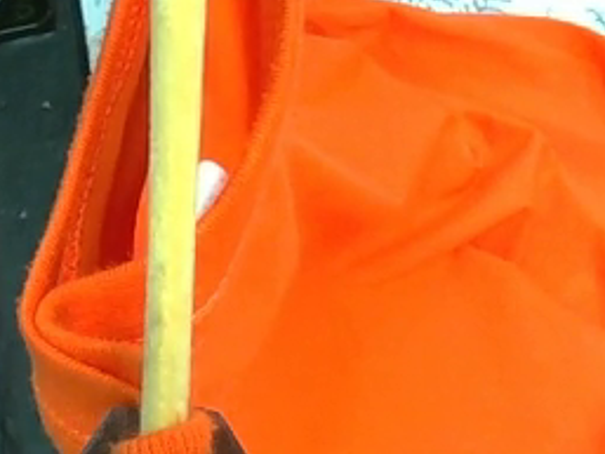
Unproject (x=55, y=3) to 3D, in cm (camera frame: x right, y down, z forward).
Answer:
(-13.0, -11.7, 48.3)

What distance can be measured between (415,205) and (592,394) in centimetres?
10.5

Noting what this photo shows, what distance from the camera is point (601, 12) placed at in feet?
1.599

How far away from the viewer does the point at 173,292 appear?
0.111 metres

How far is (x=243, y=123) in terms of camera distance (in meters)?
0.164

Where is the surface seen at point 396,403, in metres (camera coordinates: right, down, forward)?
(0.038, 0.074, 0.387)

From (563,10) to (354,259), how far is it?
0.180 m

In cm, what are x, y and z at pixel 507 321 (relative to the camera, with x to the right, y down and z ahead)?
(8.4, 4.0, 39.9)

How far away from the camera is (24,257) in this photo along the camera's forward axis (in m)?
0.432

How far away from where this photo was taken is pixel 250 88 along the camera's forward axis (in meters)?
0.165

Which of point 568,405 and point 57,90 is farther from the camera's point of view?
point 57,90

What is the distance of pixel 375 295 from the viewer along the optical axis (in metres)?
0.406

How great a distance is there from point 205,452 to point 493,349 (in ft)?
0.971

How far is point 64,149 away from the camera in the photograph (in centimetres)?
45.5

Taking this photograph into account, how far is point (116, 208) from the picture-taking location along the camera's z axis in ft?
0.576

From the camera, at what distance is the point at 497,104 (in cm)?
45.1

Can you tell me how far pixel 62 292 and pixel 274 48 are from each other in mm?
56

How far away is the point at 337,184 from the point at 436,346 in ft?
0.262

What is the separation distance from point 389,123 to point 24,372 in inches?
7.93
